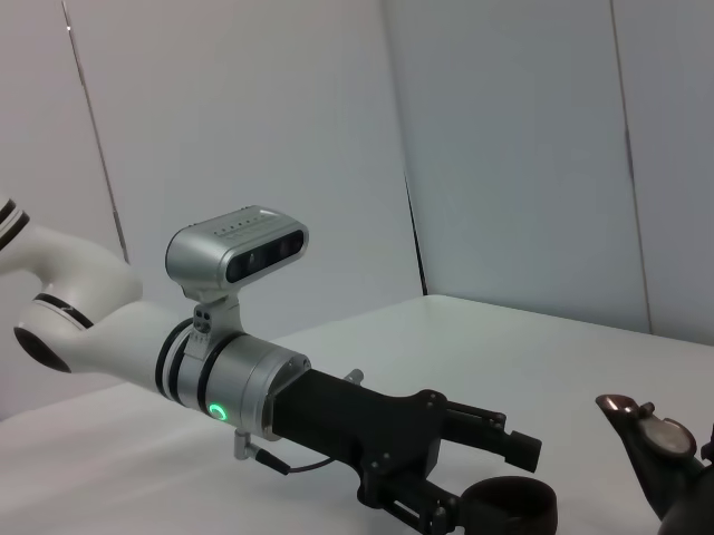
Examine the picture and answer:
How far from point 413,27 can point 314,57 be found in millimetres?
134

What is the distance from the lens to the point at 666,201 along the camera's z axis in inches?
24.84

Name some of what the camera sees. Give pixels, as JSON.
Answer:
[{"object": "teacup", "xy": [508, 507]}]

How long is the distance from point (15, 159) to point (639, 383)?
653 mm

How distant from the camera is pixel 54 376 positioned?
2.525 feet

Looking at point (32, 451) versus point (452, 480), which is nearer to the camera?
point (452, 480)

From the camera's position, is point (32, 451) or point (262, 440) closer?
point (262, 440)

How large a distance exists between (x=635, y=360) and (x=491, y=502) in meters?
0.294

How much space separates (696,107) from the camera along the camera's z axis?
581mm

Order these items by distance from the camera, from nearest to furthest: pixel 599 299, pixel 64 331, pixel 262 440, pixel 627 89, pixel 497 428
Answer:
1. pixel 497 428
2. pixel 64 331
3. pixel 262 440
4. pixel 627 89
5. pixel 599 299

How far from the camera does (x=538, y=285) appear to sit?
2.645 ft

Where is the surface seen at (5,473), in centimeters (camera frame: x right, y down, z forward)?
(-31.3, 17.8, 59.3)

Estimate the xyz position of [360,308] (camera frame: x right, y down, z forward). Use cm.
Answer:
(-0.5, 5.5, 95.2)

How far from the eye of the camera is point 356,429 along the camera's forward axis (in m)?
0.363

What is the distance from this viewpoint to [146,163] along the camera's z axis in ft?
2.586

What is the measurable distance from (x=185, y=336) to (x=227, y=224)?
0.255 ft

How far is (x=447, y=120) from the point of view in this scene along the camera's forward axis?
86.5 centimetres

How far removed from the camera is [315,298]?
91.5 centimetres
